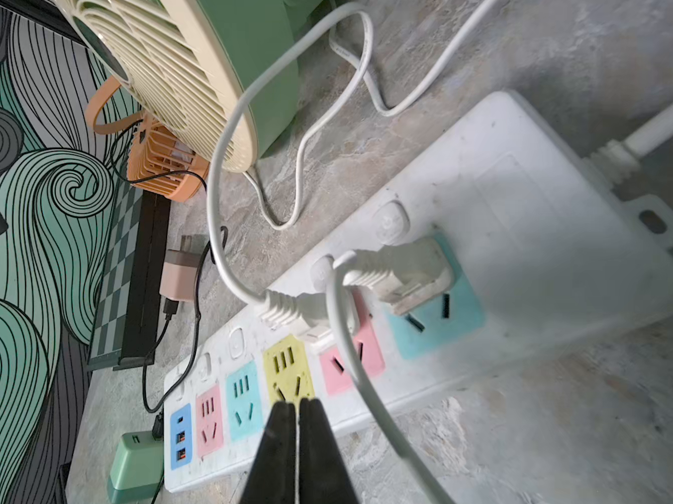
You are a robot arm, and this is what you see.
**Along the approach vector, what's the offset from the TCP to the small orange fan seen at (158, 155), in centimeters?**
30.1 centimeters

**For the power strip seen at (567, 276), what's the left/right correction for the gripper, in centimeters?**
8.0 centimeters to the right

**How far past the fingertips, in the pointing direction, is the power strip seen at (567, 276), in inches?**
0.8 inches

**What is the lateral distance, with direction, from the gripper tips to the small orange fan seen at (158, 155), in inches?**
5.8 inches to the left

